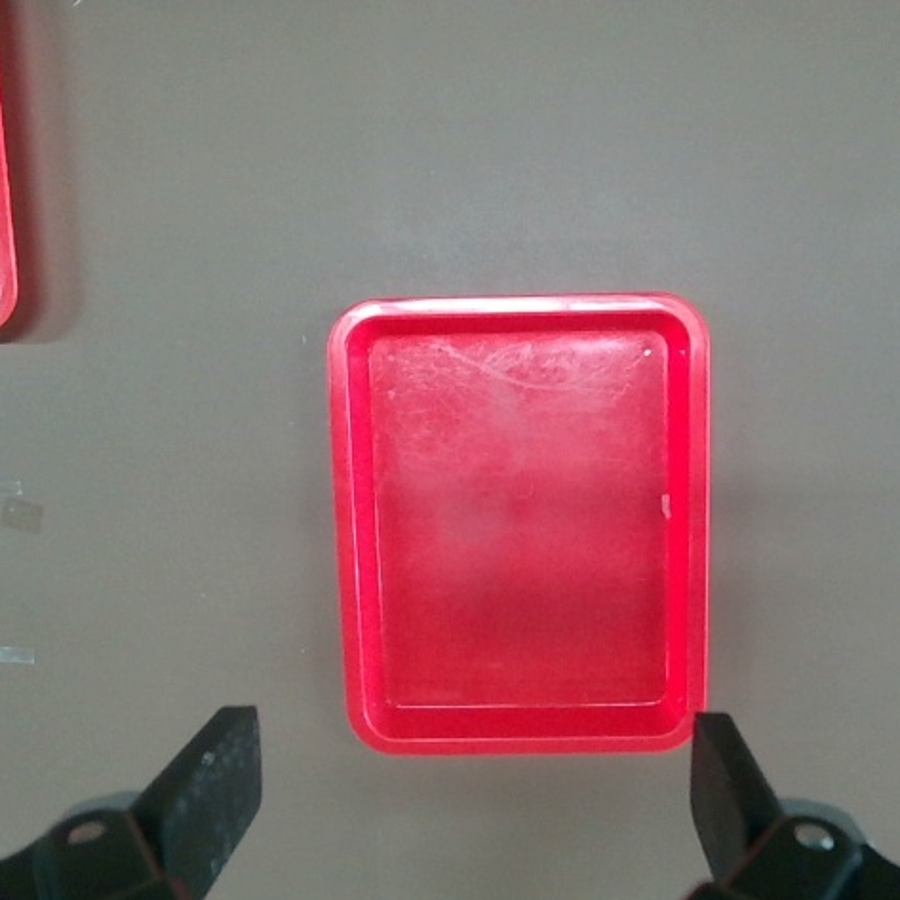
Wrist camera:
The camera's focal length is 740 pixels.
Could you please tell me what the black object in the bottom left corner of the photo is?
It is one of the gripper's fingers.
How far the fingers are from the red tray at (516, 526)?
Roughly 0.389 m.
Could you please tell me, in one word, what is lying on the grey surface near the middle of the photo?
Tray
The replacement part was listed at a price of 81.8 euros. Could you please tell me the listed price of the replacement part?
81.8 euros
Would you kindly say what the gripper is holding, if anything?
The gripper is not holding anything.
